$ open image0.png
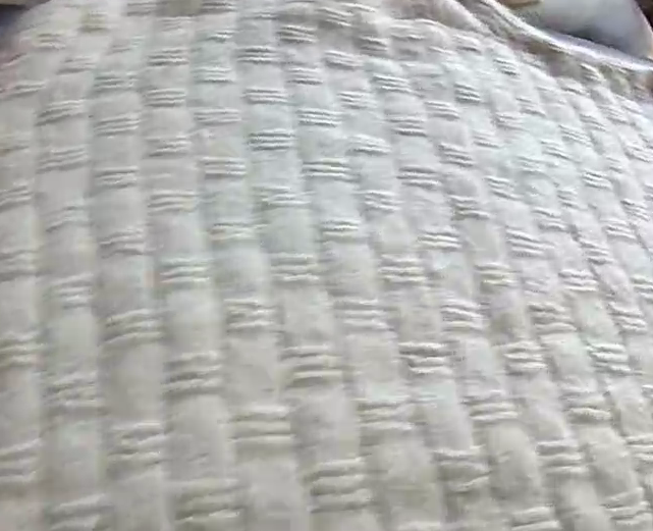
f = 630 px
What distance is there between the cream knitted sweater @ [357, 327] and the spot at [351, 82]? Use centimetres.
14.5 cm
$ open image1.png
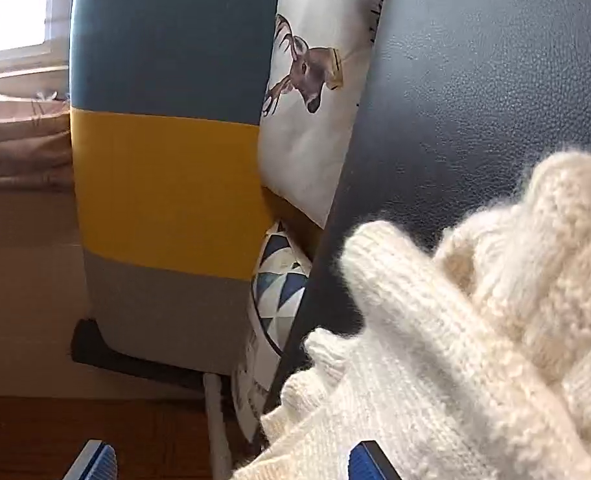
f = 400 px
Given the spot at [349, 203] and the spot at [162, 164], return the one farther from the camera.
the spot at [162, 164]
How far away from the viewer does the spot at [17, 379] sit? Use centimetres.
134.1 cm
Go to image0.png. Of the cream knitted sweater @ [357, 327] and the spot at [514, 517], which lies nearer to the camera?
the spot at [514, 517]
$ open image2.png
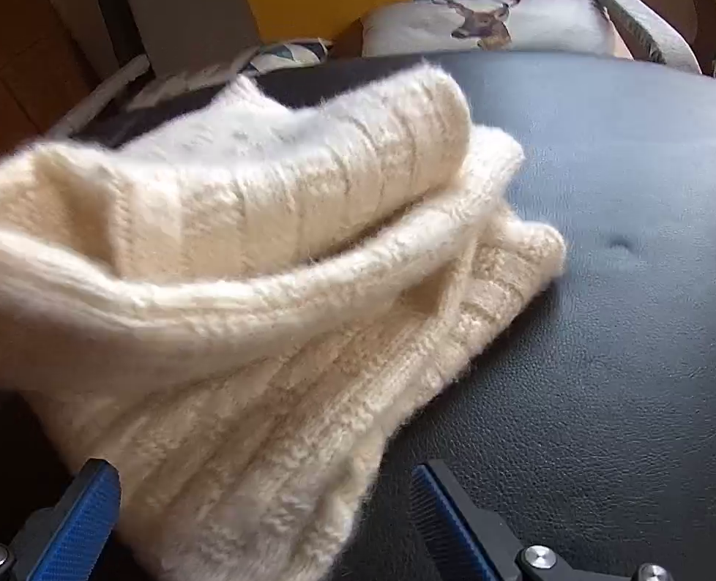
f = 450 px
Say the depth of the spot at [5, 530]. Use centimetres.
18.3 cm
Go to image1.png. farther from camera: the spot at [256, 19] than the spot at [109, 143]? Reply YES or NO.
NO
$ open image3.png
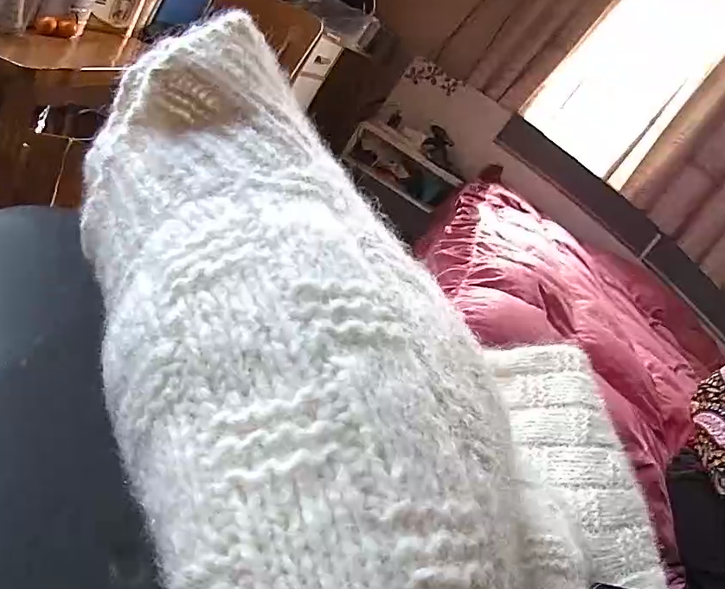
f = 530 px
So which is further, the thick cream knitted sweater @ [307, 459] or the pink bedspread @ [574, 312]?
the pink bedspread
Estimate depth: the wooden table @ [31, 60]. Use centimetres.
69.3 cm
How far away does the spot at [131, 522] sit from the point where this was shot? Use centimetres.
24.7 cm
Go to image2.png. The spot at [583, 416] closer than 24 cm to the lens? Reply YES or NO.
YES
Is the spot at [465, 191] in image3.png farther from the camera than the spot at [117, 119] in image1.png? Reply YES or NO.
YES
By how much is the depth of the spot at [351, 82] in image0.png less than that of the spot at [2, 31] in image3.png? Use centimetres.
45.8 cm
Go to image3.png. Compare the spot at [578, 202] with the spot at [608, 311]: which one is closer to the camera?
the spot at [608, 311]
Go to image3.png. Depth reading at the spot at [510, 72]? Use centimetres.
243.8 cm
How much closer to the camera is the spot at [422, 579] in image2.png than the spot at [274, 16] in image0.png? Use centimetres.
16.4 cm
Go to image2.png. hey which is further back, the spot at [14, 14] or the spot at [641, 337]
the spot at [14, 14]
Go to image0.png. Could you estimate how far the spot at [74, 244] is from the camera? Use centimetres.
19.8 cm
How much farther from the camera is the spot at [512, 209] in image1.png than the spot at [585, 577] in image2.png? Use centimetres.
5.8 cm
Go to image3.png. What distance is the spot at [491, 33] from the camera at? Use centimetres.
242.2 cm
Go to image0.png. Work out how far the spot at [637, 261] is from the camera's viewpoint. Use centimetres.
25.0 cm
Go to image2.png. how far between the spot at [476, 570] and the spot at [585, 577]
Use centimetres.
2.4 cm
